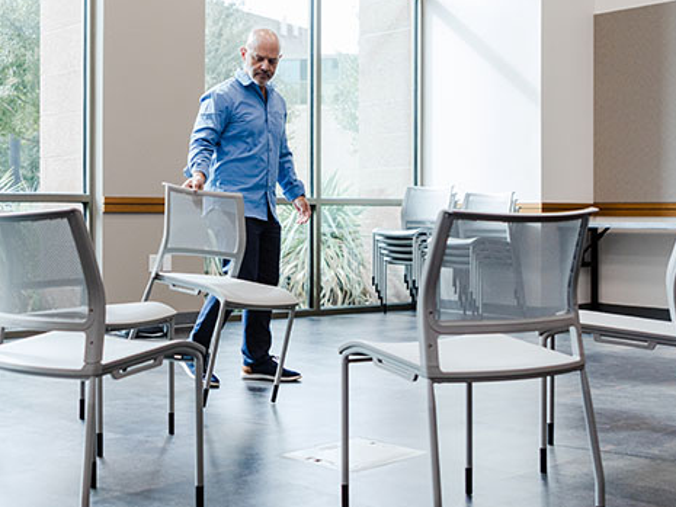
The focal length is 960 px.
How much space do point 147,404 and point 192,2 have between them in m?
3.60

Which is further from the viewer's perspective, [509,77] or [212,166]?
[509,77]

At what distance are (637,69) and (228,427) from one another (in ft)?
17.9

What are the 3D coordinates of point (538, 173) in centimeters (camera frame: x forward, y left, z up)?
(770, -156, 63)

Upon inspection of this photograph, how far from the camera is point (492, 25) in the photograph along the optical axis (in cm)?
802

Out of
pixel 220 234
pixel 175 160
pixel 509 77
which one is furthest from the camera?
pixel 509 77

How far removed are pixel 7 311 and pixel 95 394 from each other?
32 cm

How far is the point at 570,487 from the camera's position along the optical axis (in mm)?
2947

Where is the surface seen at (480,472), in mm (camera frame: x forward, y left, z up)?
(3099, -444, -691)

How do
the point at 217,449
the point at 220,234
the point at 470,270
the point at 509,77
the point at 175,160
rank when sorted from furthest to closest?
the point at 509,77 → the point at 175,160 → the point at 220,234 → the point at 217,449 → the point at 470,270

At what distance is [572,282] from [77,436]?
6.07 ft

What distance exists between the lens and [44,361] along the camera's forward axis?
2.32 meters

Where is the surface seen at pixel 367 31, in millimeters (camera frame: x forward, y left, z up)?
(8170, -241, 1882)

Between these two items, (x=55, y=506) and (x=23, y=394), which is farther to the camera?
(x=23, y=394)

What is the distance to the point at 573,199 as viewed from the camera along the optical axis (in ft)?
26.1

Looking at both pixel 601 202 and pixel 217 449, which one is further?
pixel 601 202

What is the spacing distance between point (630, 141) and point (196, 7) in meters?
3.59

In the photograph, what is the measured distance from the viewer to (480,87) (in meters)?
8.13

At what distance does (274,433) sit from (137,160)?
338 cm

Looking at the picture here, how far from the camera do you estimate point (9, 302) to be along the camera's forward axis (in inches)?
92.3

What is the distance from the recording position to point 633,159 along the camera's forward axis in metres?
7.85

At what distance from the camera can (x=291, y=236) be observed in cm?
754

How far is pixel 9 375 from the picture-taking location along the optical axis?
463cm
